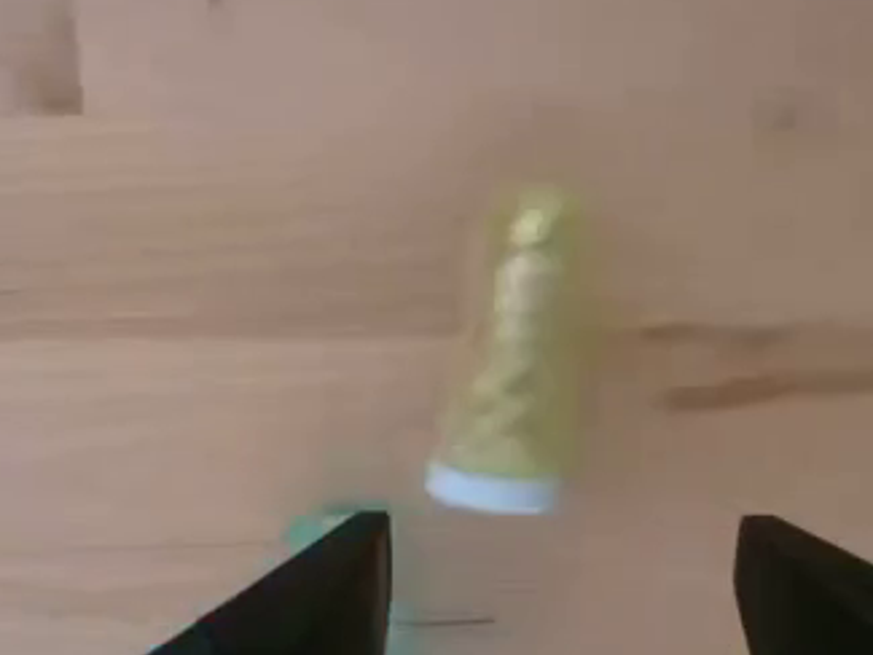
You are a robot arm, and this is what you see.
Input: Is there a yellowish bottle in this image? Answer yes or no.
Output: yes
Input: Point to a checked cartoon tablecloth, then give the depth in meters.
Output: No checked cartoon tablecloth in view, so I can't say.
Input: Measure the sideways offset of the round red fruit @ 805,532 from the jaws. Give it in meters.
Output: No round red fruit in view, so I can't say.
